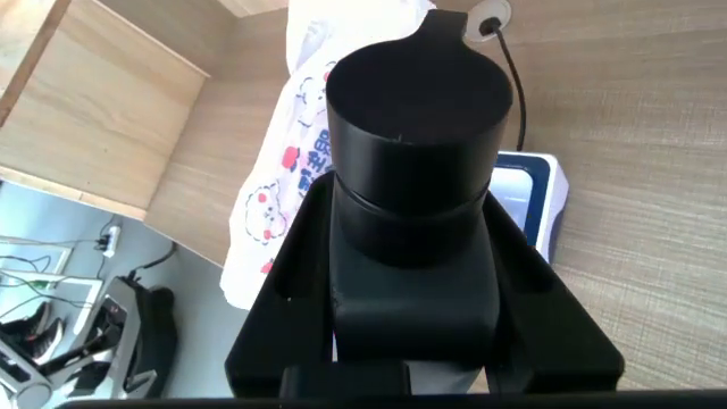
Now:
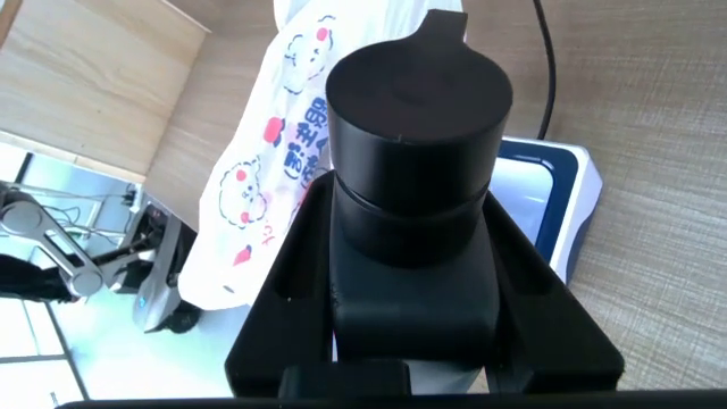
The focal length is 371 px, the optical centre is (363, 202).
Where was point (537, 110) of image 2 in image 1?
[513, 130]
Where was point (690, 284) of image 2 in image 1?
[641, 256]
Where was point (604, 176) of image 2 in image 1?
[570, 179]
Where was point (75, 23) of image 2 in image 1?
[88, 71]
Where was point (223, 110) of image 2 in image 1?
[228, 146]
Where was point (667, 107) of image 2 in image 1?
[610, 125]
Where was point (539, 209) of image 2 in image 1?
[522, 208]
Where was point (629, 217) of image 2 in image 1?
[592, 210]
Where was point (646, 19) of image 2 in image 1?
[588, 62]
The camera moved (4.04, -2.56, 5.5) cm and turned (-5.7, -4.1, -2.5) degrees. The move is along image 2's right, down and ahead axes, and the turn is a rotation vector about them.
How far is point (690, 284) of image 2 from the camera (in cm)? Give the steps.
Same point in image 1: (641, 256)
Lens distortion: small
With the camera's turn undone = (641, 256) rotated by (5.7, 4.1, 2.5) degrees = (679, 234)
Parallax in y = 234 - 284 = -50 px
Pixels from centre = 234 - 202 = 32 px
Depth = (focal length * move down - pixels from centre * move ahead) / parallax = (371 * (-2.56) - 32 * 5.5) / (-50) = (-949.76 - 176) / (-50) = -1125.76 / (-50) = 22.5 cm
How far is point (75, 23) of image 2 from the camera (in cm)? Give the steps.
Same point in image 1: (88, 71)
Lens distortion: small
With the camera's turn undone = (88, 71) rotated by (5.7, 4.1, 2.5) degrees = (123, 24)
Parallax in x = 123 - 75 = 48 px
Pixels from centre = 123 - 363 = -240 px
Depth = (focal length * move right - pixels from centre * move ahead) / parallax = (371 * 4.04 - (-240) * 5.5) / 48 = (1498.84 - (-1320)) / 48 = 2818.84 / 48 = 58.7 cm
